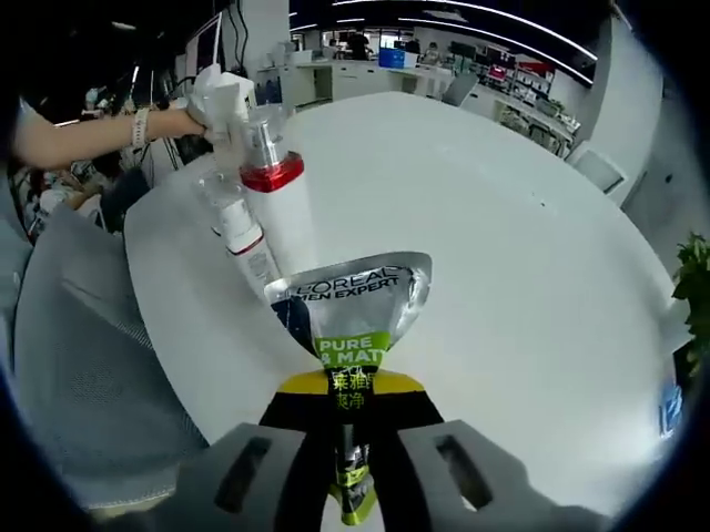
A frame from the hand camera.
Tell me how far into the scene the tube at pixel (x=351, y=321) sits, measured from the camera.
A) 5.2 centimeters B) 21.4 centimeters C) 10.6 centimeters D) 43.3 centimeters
C
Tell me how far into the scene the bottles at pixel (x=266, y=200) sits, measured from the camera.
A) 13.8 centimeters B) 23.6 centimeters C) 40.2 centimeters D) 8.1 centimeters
A
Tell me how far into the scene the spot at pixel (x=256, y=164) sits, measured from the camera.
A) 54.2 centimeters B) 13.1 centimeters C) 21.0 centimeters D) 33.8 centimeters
B
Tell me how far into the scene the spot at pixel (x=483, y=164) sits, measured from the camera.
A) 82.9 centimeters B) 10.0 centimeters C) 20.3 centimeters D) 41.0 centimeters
D
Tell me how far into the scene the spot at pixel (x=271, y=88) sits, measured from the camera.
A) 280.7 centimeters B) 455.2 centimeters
A
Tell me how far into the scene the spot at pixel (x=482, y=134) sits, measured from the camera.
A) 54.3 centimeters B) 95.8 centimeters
A
